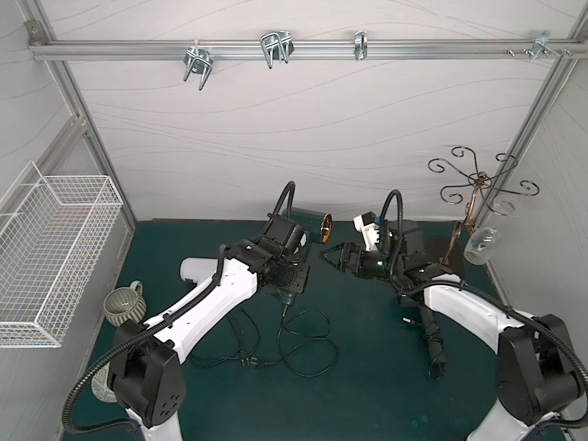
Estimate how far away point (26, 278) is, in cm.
70.1
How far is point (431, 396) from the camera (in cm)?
88.7
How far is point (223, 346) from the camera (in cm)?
95.0
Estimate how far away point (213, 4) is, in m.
0.784
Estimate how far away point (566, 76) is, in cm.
87.8
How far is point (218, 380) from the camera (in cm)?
91.1
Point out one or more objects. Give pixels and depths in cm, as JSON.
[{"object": "green dryer black cord", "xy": [254, 364], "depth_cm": 91.4}, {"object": "metal hook bracket", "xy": [195, 57], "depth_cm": 79.6}, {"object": "aluminium top rail", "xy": [40, 50], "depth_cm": 79.1}, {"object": "metal glass holder stand", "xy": [483, 186], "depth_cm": 88.6}, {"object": "clear wine glass", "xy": [481, 243], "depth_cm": 87.4}, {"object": "metal bolt bracket", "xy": [542, 45], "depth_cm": 78.2}]
